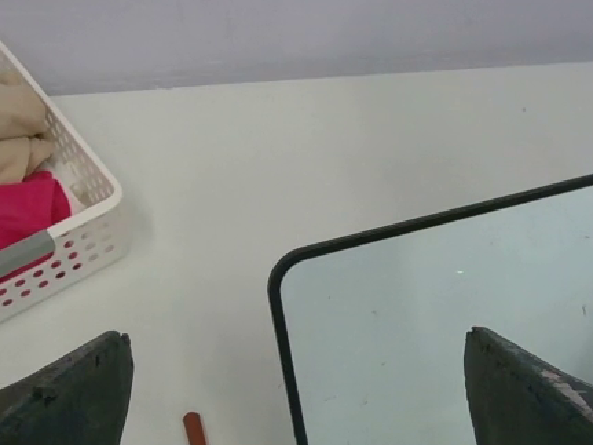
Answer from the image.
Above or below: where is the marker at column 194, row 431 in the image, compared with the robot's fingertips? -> below
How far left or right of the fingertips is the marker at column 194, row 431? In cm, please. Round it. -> 8 centimetres left
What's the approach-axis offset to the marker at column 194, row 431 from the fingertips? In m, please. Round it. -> 0.10 metres
